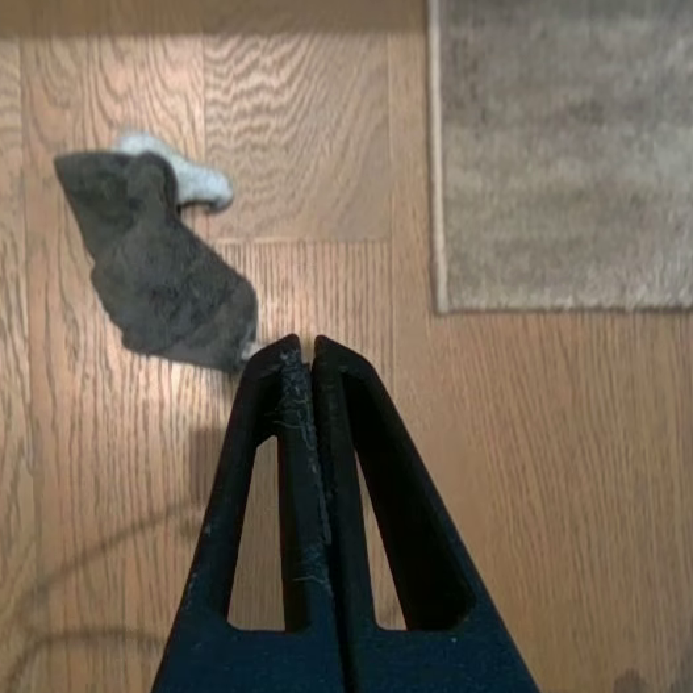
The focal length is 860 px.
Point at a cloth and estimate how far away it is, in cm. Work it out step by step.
Pixel: (159, 263)
Edge pixels: (128, 132), (204, 367)
Size in pixels = sqrt((204 - 128)^2 + (367 - 132)^2) = 247 px
True size: about 16.5 cm
Distance = focal length * true size / size in pixels = 860 * 16.5 / 247 = 57.4 cm
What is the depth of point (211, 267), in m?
0.555
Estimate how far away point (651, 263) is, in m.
0.589
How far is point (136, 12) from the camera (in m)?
0.587
